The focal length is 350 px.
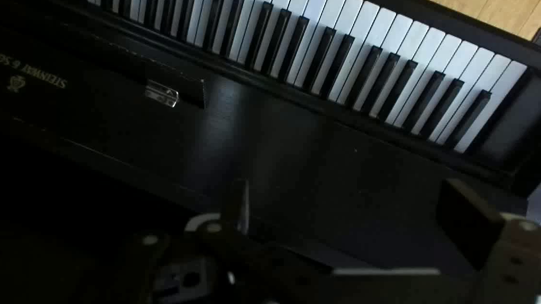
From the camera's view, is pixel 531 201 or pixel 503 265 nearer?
pixel 503 265

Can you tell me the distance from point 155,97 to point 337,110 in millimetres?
258

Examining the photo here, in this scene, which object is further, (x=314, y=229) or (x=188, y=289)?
(x=314, y=229)

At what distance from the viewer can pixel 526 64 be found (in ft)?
1.540

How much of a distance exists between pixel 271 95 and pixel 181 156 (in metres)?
0.171

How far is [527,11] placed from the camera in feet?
3.392

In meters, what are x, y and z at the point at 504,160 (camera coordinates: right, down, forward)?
(0.349, 0.013, 0.525)

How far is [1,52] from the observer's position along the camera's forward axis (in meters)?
0.451

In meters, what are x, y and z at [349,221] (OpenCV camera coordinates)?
(0.096, 0.084, 0.425)

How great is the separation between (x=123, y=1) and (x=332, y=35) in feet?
1.038

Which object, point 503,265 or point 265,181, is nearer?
point 503,265

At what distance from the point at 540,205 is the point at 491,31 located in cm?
26.2

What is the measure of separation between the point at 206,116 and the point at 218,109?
0.021 metres

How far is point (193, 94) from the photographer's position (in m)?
0.454

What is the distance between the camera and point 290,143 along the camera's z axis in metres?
0.470

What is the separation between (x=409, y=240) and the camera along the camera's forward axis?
0.429 meters

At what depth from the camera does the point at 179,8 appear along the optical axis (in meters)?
0.523

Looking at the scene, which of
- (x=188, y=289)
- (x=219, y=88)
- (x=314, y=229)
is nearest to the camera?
(x=188, y=289)

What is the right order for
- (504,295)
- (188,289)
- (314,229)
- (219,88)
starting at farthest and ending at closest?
(219,88), (314,229), (188,289), (504,295)

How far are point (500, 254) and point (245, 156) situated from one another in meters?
0.363

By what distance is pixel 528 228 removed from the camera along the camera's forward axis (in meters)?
0.113

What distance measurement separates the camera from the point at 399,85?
0.508m

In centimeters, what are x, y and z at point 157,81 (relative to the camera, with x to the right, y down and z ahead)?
(-14.4, -9.1, 45.5)
